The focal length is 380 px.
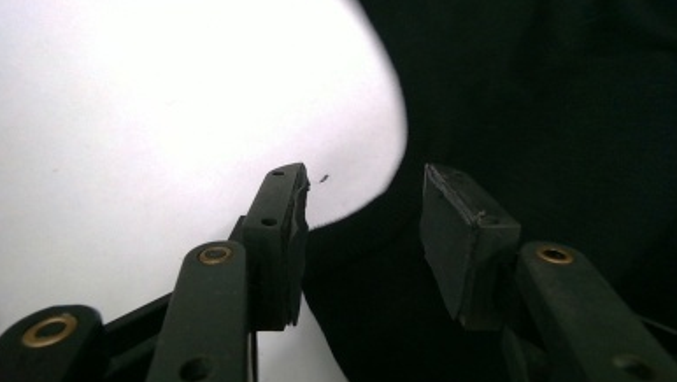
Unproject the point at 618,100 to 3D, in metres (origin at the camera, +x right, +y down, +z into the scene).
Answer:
(0.123, -0.040, 0.165)

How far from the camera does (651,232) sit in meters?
0.141

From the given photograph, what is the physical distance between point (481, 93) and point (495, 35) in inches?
1.24

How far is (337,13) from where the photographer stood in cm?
17.6

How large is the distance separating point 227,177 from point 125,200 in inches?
1.53

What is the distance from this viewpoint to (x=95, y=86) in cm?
16.3

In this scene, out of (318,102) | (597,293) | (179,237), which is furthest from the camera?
(318,102)

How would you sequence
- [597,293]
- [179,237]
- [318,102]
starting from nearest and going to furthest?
[597,293], [179,237], [318,102]

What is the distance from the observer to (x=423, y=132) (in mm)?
152

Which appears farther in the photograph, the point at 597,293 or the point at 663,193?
the point at 663,193

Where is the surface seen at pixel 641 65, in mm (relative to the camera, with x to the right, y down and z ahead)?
(138, -57, 172)

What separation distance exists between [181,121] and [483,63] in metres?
0.131

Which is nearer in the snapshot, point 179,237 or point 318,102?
point 179,237

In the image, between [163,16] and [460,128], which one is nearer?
[460,128]

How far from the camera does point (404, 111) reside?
0.157 metres

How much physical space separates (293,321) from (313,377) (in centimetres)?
4.6

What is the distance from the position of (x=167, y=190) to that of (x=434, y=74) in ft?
0.387

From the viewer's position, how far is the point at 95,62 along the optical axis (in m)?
0.167

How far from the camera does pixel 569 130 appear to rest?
0.519 ft

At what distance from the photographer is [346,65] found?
0.165m

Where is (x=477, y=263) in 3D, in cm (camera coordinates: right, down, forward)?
(2.9, 1.5, 7.9)

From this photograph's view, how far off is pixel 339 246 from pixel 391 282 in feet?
0.077

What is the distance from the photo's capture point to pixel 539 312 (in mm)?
61
